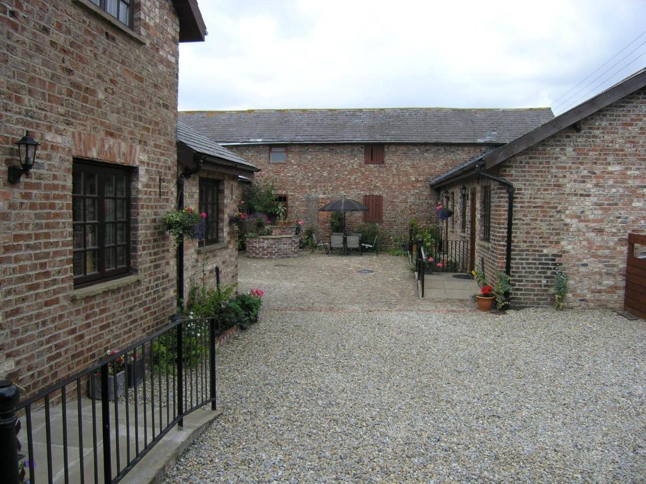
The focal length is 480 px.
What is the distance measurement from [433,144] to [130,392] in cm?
1901

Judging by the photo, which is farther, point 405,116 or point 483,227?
point 405,116

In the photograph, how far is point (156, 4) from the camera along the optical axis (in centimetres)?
638

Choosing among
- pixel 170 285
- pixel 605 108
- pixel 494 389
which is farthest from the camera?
pixel 605 108

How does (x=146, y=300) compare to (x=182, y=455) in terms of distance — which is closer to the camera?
(x=182, y=455)

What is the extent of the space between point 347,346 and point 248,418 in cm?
277

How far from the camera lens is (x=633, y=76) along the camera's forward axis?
8969mm

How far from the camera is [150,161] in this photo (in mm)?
6320

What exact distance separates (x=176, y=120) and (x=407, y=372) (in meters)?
4.90

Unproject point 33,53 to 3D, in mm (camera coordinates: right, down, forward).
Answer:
(-2523, -1639, 4211)

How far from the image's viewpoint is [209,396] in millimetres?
5254

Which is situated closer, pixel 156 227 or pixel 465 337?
pixel 156 227

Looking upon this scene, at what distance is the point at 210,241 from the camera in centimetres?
892

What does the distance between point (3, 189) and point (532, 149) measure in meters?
8.60

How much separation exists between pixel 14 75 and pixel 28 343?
2264mm

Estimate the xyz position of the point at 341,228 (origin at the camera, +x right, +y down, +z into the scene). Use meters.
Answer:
(0.86, -0.63, 22.30)

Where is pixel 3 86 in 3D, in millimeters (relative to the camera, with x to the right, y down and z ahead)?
(-2572, -1257, 3895)

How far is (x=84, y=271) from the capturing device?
17.3 ft

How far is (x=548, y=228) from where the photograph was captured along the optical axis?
9.36m

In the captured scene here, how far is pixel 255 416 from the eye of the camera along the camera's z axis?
4.76 m

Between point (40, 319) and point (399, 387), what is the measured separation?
3782mm

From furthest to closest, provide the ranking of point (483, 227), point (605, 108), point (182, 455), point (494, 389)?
point (483, 227)
point (605, 108)
point (494, 389)
point (182, 455)

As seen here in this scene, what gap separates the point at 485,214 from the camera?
11.4 m
